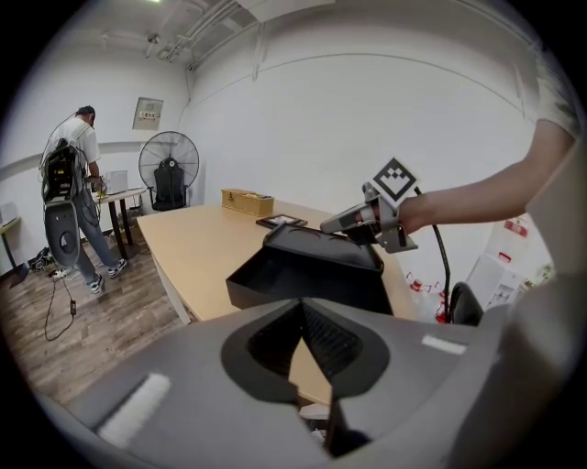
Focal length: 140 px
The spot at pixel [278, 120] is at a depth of 0.999 meters.
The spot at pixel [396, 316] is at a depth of 0.209 meters.
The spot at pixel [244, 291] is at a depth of 0.172 meters.
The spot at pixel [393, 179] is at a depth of 0.174 meters.
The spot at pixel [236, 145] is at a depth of 1.272 meters.
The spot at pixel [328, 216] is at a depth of 0.890 meters.
